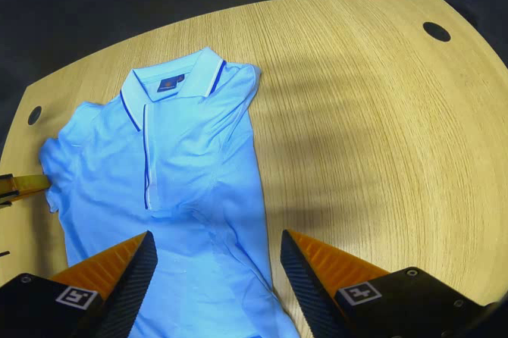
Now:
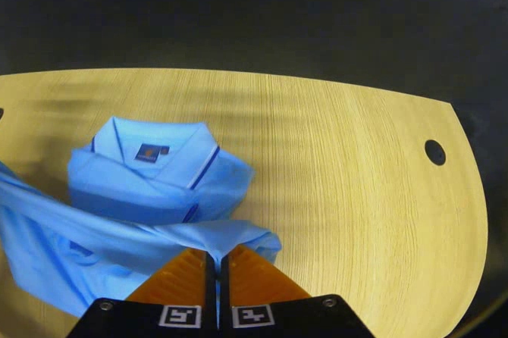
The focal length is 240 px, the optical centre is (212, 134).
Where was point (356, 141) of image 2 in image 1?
[351, 31]
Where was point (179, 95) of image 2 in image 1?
[183, 39]
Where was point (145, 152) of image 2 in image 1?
[165, 84]
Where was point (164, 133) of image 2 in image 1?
[177, 66]
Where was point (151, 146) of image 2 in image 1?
[169, 79]
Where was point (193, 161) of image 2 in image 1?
[205, 75]
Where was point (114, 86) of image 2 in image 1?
[128, 52]
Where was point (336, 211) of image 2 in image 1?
[350, 87]
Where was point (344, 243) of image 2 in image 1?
[371, 115]
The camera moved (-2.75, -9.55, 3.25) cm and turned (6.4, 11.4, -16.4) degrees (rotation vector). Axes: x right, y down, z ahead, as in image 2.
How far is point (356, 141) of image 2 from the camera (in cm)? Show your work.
In image 1: (351, 31)
Lens distortion: too large to triangulate
Depth by eye: about 30.5 cm
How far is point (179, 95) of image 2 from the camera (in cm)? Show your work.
In image 1: (183, 39)
Lens distortion: too large to triangulate
Depth by eye: about 36.2 cm
